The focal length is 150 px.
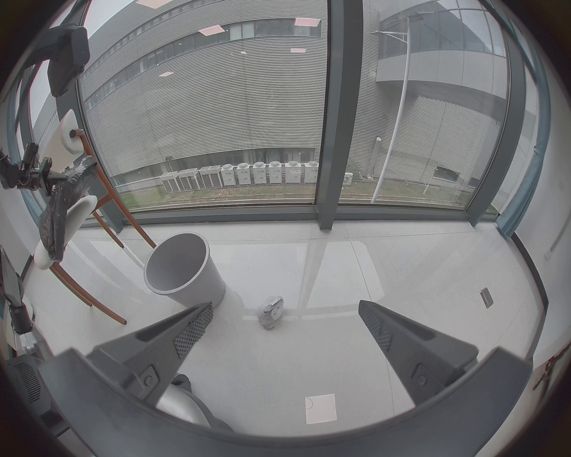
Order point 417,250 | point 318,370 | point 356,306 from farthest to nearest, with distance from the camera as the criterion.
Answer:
point 417,250 → point 356,306 → point 318,370

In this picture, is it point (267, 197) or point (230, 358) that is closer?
point (230, 358)

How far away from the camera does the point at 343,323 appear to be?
0.485 m

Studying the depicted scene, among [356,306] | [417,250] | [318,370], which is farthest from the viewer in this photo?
[417,250]

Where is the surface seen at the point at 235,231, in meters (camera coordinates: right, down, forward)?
(-0.270, 0.009, 0.822)

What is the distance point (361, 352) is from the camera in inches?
15.96

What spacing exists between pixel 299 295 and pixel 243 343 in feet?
0.883

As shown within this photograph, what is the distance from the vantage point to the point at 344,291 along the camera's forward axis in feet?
1.884

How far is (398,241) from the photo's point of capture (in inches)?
29.57

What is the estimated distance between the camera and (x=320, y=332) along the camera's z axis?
1.537 feet

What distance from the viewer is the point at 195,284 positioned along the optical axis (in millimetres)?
394

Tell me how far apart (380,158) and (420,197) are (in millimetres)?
511

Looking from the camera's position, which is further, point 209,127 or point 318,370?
point 209,127

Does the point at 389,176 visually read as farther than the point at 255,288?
Yes

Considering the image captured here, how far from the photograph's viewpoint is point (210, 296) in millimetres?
478

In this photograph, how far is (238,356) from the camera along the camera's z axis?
0.409 m

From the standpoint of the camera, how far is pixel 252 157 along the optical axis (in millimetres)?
722

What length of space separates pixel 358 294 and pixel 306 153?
0.679 metres

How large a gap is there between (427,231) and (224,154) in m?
1.314

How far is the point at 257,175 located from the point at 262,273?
506 mm

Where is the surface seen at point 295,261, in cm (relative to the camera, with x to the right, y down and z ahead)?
(4.7, 14.4, 68.2)

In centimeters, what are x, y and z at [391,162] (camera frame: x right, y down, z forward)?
(60.3, -37.9, 72.3)

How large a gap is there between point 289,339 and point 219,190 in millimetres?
824
